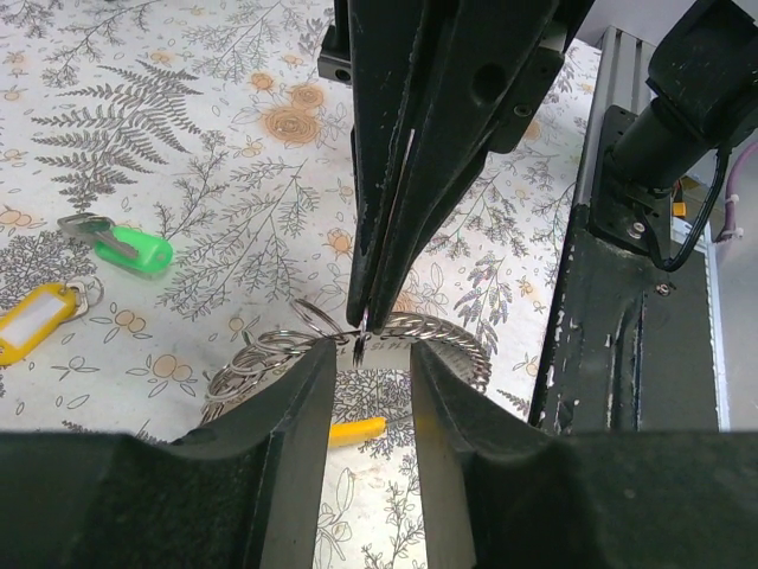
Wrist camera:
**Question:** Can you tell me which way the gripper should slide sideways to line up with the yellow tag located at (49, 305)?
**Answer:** Left

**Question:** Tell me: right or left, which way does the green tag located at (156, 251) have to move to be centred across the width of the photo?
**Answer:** Right

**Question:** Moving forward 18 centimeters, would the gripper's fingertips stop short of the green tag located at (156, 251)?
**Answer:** No

